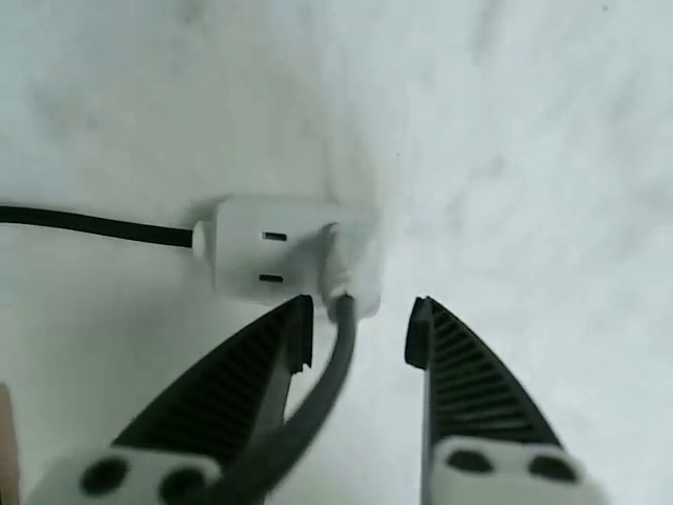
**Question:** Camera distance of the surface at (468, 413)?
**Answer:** 9.0cm

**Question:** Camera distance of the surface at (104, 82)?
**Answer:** 14.5cm

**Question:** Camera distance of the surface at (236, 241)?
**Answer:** 14.8cm

